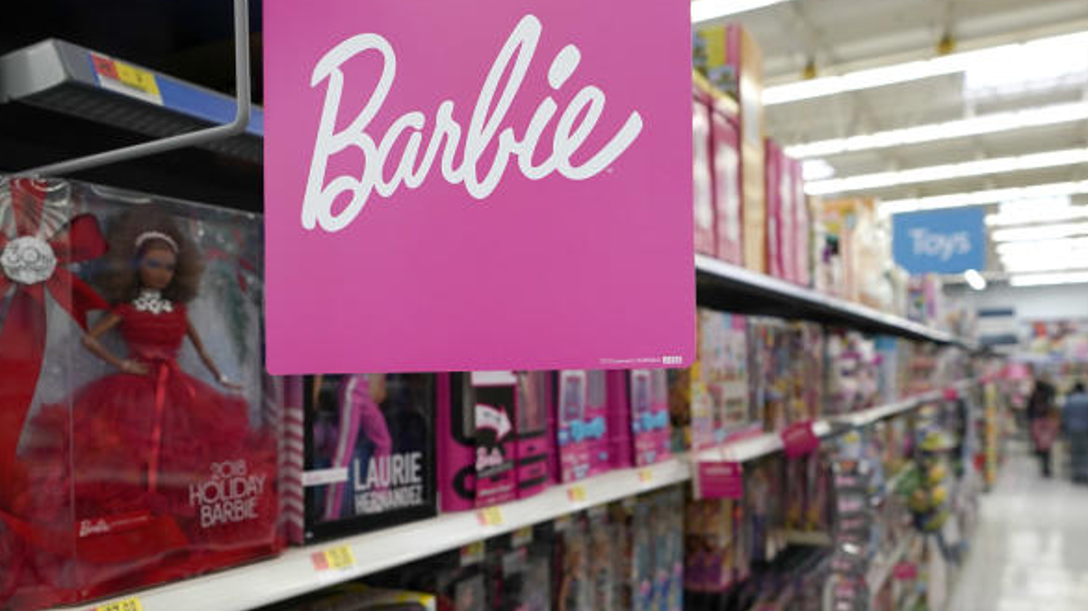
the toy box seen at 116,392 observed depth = 0.70 m
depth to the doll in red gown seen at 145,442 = 0.72 m
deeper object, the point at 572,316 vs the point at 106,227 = the point at 106,227
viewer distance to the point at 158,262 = 0.74 m
